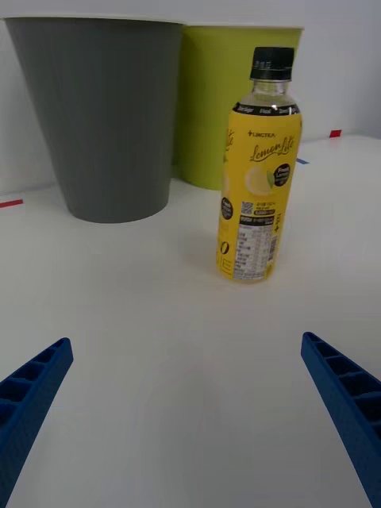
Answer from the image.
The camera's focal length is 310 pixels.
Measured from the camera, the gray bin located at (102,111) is 340 mm away.
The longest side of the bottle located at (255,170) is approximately 203 mm.
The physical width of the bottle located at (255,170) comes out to 60 mm.
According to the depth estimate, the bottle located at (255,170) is 256 mm from the camera.
